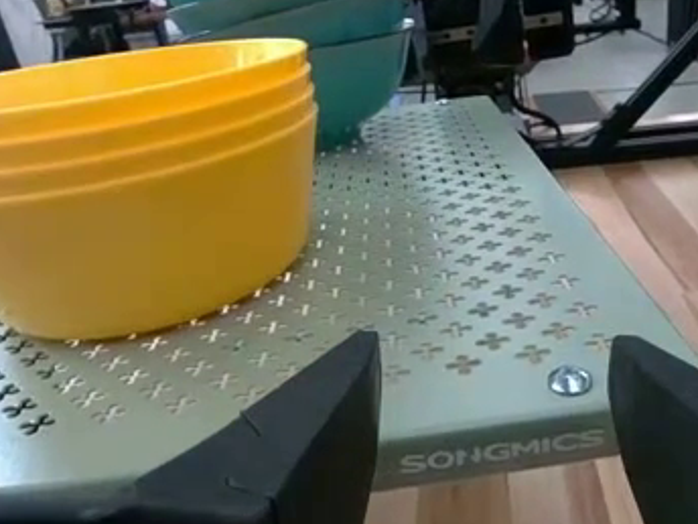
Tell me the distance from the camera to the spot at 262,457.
That's 67 mm.
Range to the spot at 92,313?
It's 184 mm away.
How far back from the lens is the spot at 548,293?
The depth is 153 mm.
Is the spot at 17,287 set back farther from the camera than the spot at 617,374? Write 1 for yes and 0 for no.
1
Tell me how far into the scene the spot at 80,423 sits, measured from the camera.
The depth is 156 mm.
